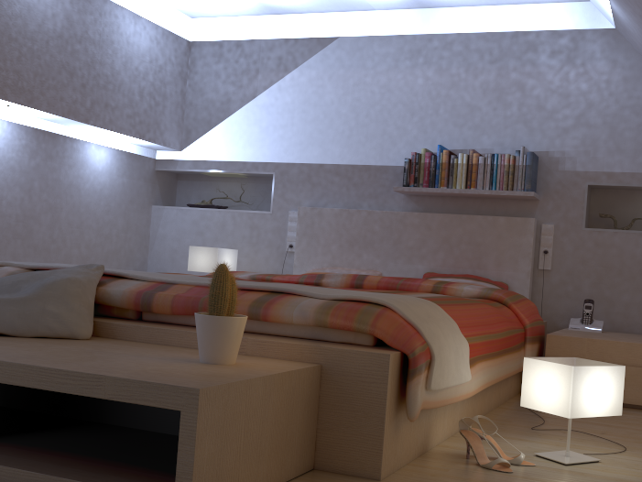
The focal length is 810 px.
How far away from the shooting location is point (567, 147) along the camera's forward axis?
505 centimetres

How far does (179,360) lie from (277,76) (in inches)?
157

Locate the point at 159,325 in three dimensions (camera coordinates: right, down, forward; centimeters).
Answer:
(-52, 27, 267)

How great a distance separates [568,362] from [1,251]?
3.54 m

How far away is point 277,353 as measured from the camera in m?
2.42

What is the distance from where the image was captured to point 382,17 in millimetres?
5627

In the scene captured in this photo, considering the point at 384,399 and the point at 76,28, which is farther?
the point at 76,28

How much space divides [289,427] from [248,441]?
0.73 ft

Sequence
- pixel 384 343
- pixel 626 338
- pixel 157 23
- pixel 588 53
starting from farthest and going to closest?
pixel 157 23
pixel 588 53
pixel 626 338
pixel 384 343

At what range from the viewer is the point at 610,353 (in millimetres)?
3986

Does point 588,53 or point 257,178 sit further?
point 257,178

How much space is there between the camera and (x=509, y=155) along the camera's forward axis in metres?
5.00

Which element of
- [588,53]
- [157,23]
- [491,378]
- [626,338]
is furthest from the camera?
[157,23]

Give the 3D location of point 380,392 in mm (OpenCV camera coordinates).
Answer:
(168, 429, 2280)

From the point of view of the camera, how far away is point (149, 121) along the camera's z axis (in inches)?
231

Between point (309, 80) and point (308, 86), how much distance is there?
5cm

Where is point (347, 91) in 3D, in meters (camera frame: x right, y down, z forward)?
(0.19, -1.04, 5.70)

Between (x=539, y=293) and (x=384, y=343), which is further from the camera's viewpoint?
(x=539, y=293)

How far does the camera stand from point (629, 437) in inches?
124

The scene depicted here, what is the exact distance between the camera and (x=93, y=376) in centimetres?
189

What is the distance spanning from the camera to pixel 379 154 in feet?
18.3

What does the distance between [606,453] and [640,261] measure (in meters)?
2.29

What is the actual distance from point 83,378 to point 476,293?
2.59 metres
